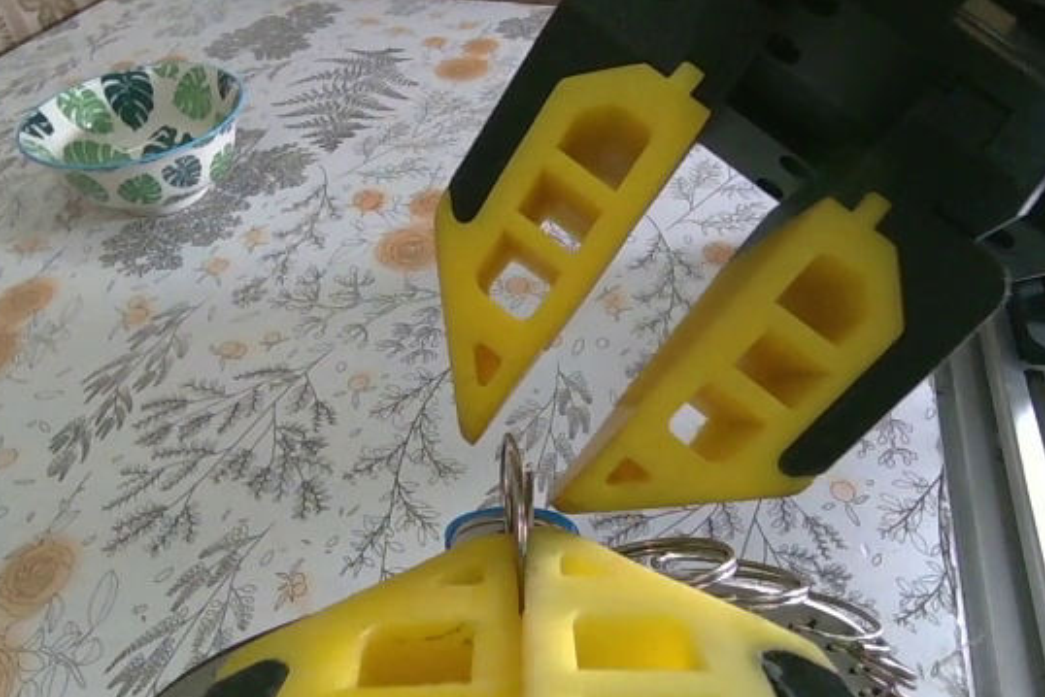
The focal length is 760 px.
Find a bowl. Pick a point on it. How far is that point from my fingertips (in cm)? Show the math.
Where the fingertips would meet: pixel (524, 571), depth ≈ 9.4 cm
Bowl: pixel (136, 127), depth ≈ 47.4 cm
Forward = object depth − fingertip depth = 47.4 − 9.4 = 38.0 cm
Right of the fingertips ≈ -23.7 cm
Down from the fingertips ≈ -14.0 cm
Total distance = √(forward² + right² + down²) = √(38.0² + (-23.7)² + (-14.0)²) = 46.9 cm
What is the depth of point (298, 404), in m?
0.328
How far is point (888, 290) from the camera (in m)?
0.104
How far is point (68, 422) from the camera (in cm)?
32.7
